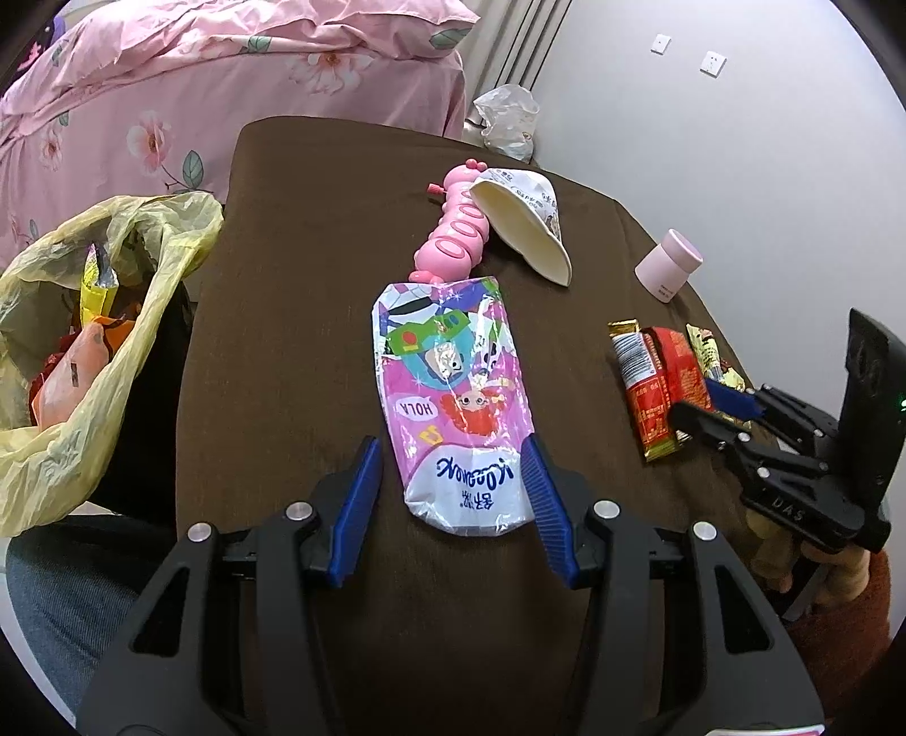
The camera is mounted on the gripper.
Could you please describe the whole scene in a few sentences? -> A dark brown surface holds a colorful cartoon-printed packet, a pink caterpillar-like toy, a crushed paper cup, a small pink container and some snack wrappers. Black grippers with blue pads reach in from the bottom and the right, where a hand is partly visible. A bin with a yellow liner stands on the left, and a pink floral bed is in the background.
Estimate the pink cartoon snack wrapper near x=453, y=385's real width, not how big it looks in the image. Answer in a sentence. -> The estimated width of the pink cartoon snack wrapper near x=453, y=385 is 2.2 inches.
Depth reading at the red wrapper near x=657, y=385? Answer in a sentence. -> Along the camera's viewing axis, the red wrapper near x=657, y=385 is 7.0 inches out.
which is deeper the brown table near x=295, y=283 or the pink cartoon snack wrapper near x=453, y=385
Answer in a sentence. -> Checking the brown table near x=295, y=283 against the pink cartoon snack wrapper near x=453, y=385, the farther from the camera turns out to be the brown table.
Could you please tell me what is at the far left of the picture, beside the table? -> It is a trash bin lined with a yellow plastic bag.
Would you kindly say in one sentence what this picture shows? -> The picture shows black grippers with blue pads around a brown table scattered with wrappers and other small items in a bedroom.
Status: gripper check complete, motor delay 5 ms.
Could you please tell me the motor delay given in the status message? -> 5 ms
